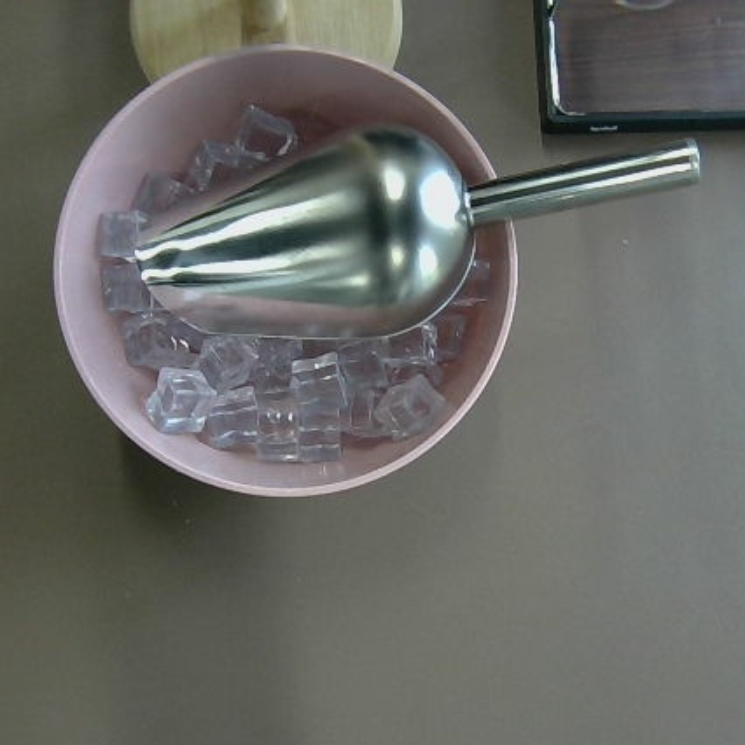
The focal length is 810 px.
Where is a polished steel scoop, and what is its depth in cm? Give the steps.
Position in the image: (348, 243)
Opposite edges: (386, 128), (452, 295)
Span in the image = sqrt((452 - 386)^2 + (295 - 128)^2) = 180 px
Real span ≈ 7.6 cm
Depth = focal length * real span / span in the image = 810 * 7.6 / 180 = 34.2 cm
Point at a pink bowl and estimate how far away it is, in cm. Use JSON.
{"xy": [198, 104], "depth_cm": 37.5}
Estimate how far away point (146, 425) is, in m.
0.357
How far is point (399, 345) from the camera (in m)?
0.381
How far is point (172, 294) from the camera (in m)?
0.361
